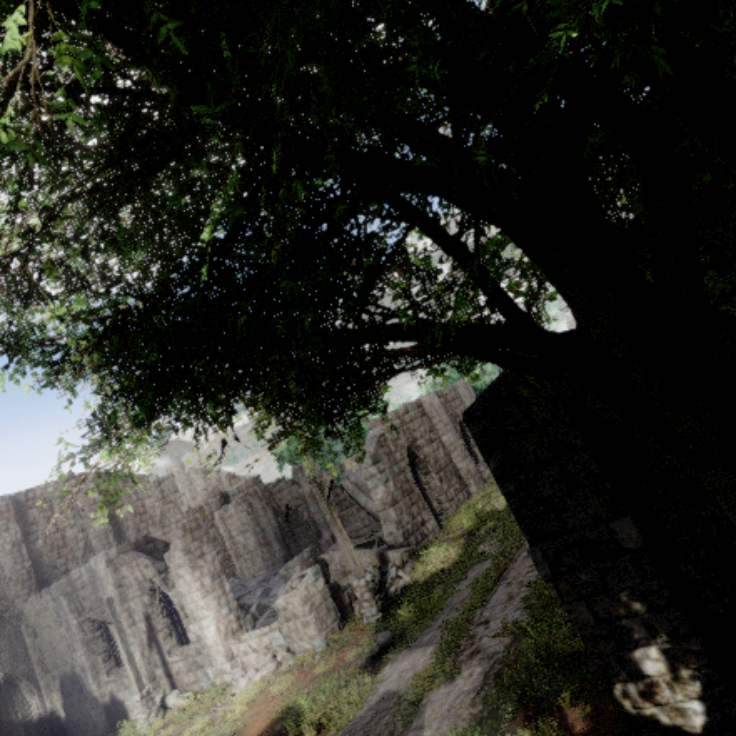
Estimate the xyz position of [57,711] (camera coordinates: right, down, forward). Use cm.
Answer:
(-1611, 1775, 2716)

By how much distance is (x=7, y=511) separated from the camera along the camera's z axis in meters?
29.2

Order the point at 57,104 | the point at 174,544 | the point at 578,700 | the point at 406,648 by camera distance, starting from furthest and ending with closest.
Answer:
the point at 174,544 → the point at 406,648 → the point at 578,700 → the point at 57,104

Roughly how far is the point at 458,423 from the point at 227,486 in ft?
77.8

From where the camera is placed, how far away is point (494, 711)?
9.44m

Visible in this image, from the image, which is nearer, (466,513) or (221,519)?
(466,513)

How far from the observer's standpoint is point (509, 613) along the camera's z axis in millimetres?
12724

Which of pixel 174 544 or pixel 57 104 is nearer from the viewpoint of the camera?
pixel 57 104

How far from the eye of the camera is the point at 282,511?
121 feet

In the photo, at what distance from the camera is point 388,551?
70.9ft

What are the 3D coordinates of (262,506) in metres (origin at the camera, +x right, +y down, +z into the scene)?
(-7.46, 9.63, 37.19)

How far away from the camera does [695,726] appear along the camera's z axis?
6.77 m

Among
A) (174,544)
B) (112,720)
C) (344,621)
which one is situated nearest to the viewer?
(344,621)

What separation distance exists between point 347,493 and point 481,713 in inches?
949

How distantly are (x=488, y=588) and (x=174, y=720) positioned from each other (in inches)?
476

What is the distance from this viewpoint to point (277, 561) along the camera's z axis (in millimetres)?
36589

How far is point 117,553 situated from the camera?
22.7m

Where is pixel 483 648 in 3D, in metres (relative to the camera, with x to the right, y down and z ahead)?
(2.32, 5.81, 11.70)

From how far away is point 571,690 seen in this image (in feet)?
29.7

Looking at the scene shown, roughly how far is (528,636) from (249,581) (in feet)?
81.1

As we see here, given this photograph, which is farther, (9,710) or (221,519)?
(221,519)

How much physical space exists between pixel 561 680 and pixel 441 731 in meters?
2.18

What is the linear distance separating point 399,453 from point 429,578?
7.94 m
